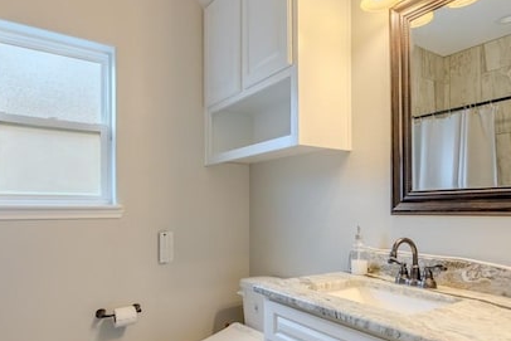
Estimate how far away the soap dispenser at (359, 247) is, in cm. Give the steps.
Edges: (358, 225), (358, 275)
Real size ~ 21.7 cm
Size in the image = 275 - 225 = 50 px
Focal length ~ 380 px
Distance from the camera = focal length * real size / size in the image = 380 * 21.7 / 50 = 164.9 cm
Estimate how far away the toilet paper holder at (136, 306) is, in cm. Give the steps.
Edges: (95, 314), (141, 307)
Real size ~ 24.1 cm
Size in the image = sqrt((141 - 95)**2 + (314 - 307)**2) = 47 px
Distance from the camera = focal length * real size / size in the image = 380 * 24.1 / 47 = 194.9 cm
